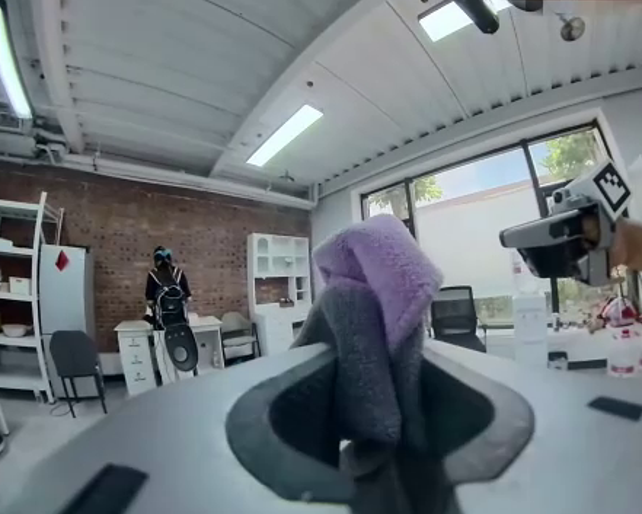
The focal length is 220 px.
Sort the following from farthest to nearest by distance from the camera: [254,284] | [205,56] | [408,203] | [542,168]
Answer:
1. [254,284]
2. [408,203]
3. [542,168]
4. [205,56]

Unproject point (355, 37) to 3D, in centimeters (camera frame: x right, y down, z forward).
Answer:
(16.3, -160.1, 113.7)

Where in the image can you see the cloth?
(374, 300)

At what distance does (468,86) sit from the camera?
1.421 m

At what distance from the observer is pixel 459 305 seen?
2.029m

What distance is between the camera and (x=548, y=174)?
1.522 meters

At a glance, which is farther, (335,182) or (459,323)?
(335,182)

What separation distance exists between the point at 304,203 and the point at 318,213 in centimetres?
44.4

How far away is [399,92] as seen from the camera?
166.7cm

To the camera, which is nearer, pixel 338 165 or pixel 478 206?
pixel 478 206

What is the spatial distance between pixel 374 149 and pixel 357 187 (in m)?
0.784

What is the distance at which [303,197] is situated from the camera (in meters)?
4.319

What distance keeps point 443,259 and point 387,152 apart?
1.736m

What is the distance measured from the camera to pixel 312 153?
9.593 ft

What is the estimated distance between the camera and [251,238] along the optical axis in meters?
3.415

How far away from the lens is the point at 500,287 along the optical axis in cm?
206.4

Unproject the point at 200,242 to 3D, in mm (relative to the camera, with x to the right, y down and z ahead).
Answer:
(-1770, -179, 3149)

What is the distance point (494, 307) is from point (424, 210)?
5.360ft
